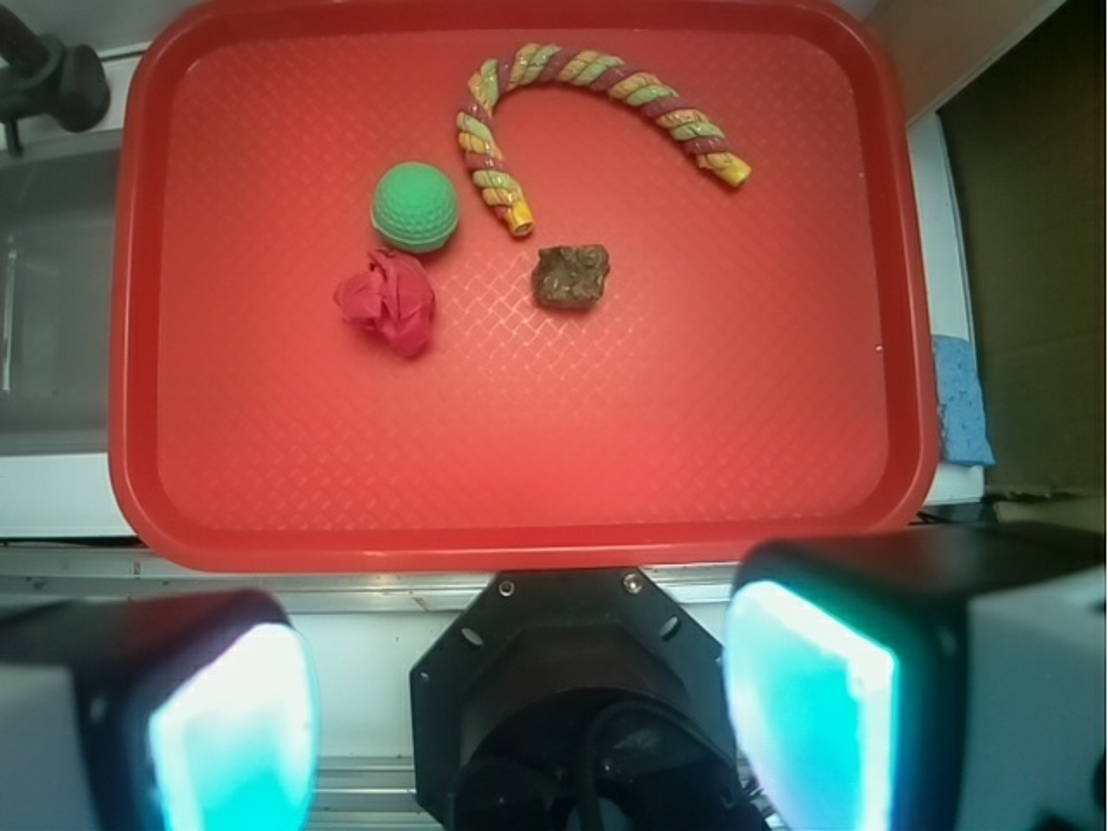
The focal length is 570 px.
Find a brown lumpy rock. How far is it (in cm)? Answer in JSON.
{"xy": [572, 274], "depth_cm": 26.1}
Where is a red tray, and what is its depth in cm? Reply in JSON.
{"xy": [518, 468], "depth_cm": 27.6}
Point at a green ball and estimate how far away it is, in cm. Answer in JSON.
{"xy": [416, 208], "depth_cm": 25.0}
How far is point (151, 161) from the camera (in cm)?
27.7
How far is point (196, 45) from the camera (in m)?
0.286
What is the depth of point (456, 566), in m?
0.263
